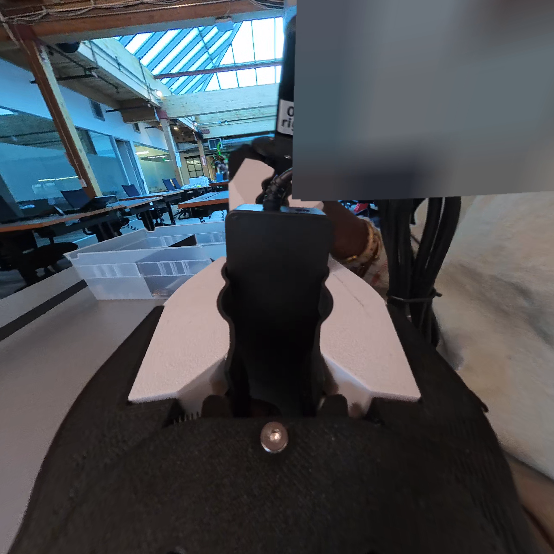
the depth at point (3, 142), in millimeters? Roughly 3909 mm from the viewpoint.
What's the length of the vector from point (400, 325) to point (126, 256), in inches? I get 17.3 in.
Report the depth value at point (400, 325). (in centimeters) It's about 8.2 cm away.
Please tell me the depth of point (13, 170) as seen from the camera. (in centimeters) 400.2 cm or so.
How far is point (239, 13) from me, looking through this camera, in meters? Point (239, 13) sits about 3.185 m away.
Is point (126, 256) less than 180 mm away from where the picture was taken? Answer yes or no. no
